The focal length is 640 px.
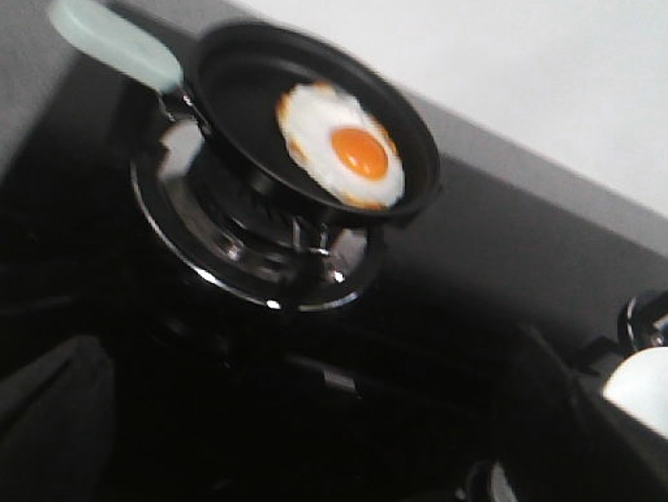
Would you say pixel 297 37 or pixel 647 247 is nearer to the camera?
pixel 297 37

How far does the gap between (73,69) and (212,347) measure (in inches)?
8.57

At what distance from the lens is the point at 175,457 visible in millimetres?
291

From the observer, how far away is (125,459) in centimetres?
27.9

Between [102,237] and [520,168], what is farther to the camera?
[520,168]

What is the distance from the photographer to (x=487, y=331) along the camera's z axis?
0.47 metres

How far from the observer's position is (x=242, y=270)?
36.8 centimetres

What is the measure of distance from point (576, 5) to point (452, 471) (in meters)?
0.46

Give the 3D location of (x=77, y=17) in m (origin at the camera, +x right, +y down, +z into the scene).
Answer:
(-0.107, -0.098, 0.267)

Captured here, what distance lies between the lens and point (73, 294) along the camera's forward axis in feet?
1.03

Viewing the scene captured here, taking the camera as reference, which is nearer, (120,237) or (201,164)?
(120,237)

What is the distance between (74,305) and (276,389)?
111 millimetres

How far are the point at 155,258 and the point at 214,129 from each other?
8.2 centimetres

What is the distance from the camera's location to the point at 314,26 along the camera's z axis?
626 mm

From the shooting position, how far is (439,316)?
1.480 feet

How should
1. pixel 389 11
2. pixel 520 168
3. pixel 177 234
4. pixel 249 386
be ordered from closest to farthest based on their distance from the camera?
pixel 249 386
pixel 177 234
pixel 389 11
pixel 520 168

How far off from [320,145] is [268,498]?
0.628 feet

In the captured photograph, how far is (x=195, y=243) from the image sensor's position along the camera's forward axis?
1.189 feet

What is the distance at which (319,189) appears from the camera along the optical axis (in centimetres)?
35.1

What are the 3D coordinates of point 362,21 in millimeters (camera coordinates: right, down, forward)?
(28, -223, 622)

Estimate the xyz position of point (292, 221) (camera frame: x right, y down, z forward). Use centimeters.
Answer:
(-2.5, -1.8, 37.4)

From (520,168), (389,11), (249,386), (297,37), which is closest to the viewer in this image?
(249,386)

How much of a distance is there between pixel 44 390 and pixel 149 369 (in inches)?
9.26
